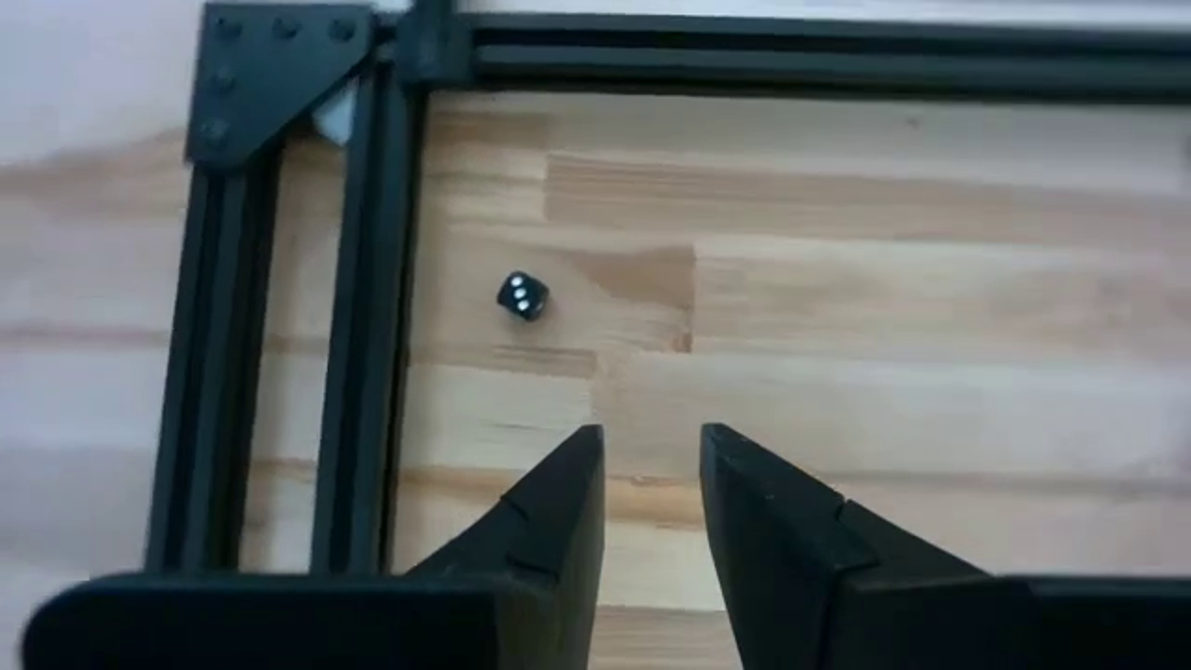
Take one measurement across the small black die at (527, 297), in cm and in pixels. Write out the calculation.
True span ≈ 1.6 cm
Endpoints: (502, 285), (544, 306)
Apparent span = √((544 - 502)² + (306 - 285)²) = 47 px
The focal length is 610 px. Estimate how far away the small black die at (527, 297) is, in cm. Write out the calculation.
Distance from the camera = focal length × true span / apparent span = 610 × 1.6 / 47 = 20.8 cm
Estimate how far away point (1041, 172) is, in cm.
21.7
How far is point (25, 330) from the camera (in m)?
0.23
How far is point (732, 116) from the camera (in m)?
0.22
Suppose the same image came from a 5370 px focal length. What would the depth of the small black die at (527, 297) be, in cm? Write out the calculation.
Distance from the camera = focal length × true span / apparent span = 5370 × 1.6 / 47 = 182.8 cm
